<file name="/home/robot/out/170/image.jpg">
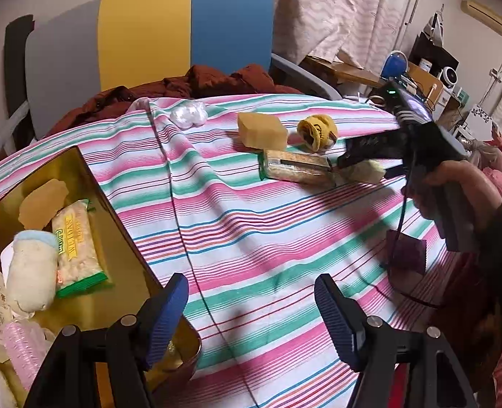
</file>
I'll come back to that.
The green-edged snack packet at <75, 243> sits 16.0 cm from the camera.
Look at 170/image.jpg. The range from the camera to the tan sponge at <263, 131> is 30.1 cm.
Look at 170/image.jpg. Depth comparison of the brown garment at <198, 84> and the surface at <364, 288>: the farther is the brown garment at <198, 84>.
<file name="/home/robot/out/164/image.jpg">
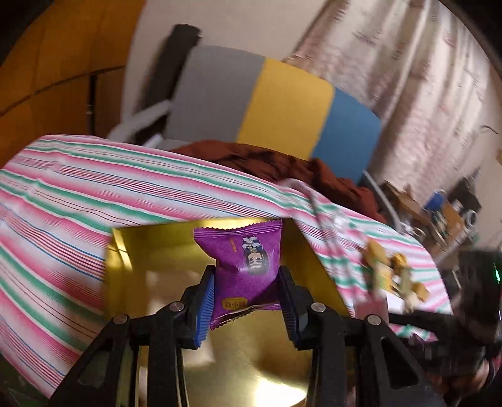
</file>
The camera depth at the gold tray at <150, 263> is 23.5 cm.
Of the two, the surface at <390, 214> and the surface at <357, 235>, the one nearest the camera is the surface at <357, 235>.
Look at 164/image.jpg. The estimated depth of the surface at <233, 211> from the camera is 36.0 cm.
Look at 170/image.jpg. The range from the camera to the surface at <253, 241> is 21.4 cm.
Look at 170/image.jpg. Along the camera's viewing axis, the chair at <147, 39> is 61.4 cm out.
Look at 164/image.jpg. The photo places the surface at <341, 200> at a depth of 63.5 cm.
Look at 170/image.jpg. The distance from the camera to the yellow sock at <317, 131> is 32.4 cm.
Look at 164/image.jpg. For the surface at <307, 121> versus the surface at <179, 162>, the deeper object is the surface at <307, 121>.
